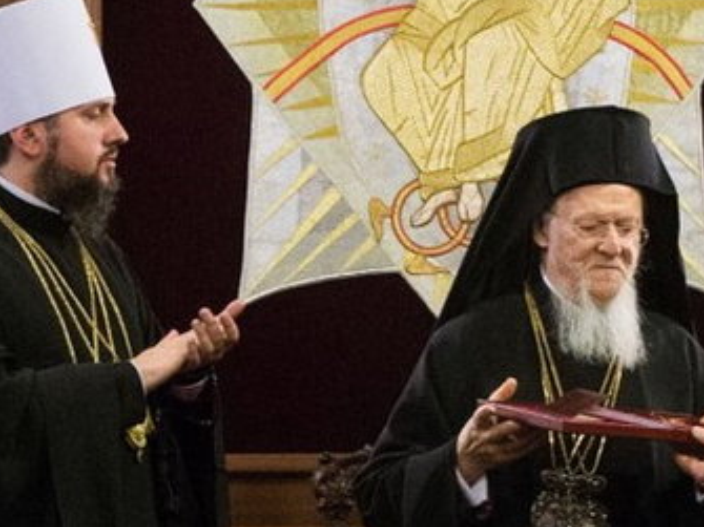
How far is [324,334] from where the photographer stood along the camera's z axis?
6113 mm

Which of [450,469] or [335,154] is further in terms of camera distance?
[335,154]

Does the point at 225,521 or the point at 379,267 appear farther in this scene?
the point at 379,267

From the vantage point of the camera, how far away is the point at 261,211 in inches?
239

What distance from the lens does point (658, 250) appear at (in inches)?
200

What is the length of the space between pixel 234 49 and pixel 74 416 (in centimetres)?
186

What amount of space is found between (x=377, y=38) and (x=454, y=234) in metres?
0.58

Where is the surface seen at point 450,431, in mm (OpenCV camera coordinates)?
(221, 376, 4960)

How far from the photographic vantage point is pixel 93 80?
4.93 metres

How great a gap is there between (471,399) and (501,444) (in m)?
0.40

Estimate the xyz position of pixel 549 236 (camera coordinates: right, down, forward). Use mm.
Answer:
(446, -62, 4988)

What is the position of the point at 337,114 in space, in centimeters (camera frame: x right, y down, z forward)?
(-4, -41, 608)

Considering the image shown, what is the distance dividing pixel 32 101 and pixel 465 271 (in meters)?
1.05

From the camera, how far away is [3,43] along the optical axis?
4930 millimetres

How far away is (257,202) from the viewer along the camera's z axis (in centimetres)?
607

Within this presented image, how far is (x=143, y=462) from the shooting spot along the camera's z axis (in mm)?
4662

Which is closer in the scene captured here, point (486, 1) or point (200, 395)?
point (200, 395)

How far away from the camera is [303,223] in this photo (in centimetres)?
607

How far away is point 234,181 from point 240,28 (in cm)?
42

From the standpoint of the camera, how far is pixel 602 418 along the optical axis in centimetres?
435

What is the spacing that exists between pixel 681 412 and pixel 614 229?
44 centimetres
